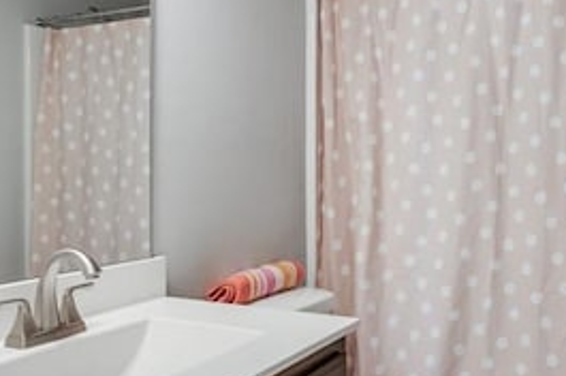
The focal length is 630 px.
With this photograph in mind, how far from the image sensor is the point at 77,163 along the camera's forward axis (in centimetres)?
153

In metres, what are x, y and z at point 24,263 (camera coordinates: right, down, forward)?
(-0.53, 0.16, 1.40)

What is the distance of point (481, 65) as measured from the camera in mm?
2016

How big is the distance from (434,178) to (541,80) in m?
0.47

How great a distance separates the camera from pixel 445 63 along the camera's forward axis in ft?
6.81

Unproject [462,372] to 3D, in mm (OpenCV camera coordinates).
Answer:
(608, 621, 2049)

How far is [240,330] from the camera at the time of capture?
4.42 feet

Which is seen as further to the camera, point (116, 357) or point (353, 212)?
point (353, 212)

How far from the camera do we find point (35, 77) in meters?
1.42

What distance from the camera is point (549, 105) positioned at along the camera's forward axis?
1.91 meters

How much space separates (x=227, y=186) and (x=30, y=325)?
30.7 inches

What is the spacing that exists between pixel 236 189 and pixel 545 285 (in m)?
1.02

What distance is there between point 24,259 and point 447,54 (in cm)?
142

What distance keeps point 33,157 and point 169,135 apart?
392 millimetres

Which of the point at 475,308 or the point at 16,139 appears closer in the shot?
the point at 16,139

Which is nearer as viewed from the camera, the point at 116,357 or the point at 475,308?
the point at 116,357

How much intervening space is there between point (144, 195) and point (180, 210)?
0.43ft

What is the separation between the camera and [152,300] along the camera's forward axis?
166cm

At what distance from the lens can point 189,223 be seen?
1.80 m

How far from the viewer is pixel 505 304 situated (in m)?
1.98

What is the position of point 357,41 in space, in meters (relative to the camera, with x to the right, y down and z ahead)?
(0.28, -0.53, 2.26)
